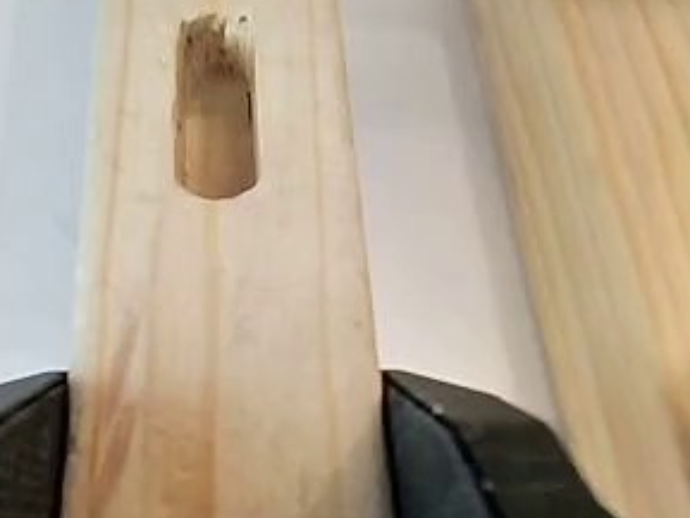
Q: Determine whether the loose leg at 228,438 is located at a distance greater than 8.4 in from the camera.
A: No
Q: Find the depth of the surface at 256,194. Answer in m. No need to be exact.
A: About 0.11 m.
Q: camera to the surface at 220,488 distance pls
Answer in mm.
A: About 82 mm.
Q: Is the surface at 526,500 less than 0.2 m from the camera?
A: Yes
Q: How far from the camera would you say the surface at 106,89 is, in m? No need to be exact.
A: Its depth is about 0.11 m.
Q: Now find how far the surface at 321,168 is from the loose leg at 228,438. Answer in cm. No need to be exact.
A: Best guess: 4 cm.
